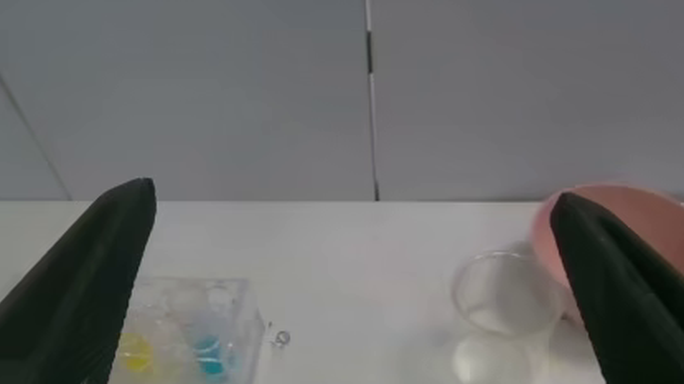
What's nearer the camera in this picture, the surface at (564,366) or the surface at (103,99)? Return JSON.
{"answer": "surface at (564,366)"}

Please report the distance between the lens and the surface at (37,325). Measure in cm. Return JSON.
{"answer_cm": 7.7}

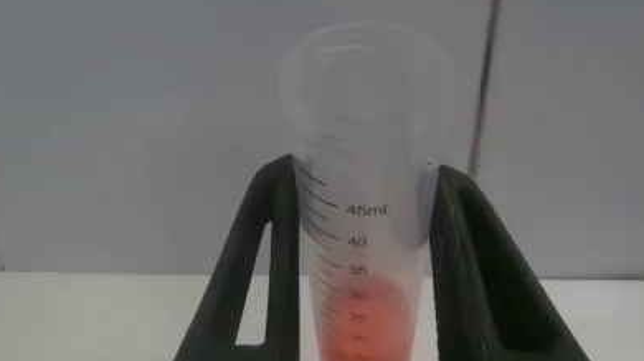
What's nearer the camera in this picture, the surface at (463,168) or the surface at (453,256)? Return JSON.
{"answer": "surface at (453,256)"}

Please report the distance between the lens and the surface at (192,109). Measure in cm. Return JSON.
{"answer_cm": 35.2}

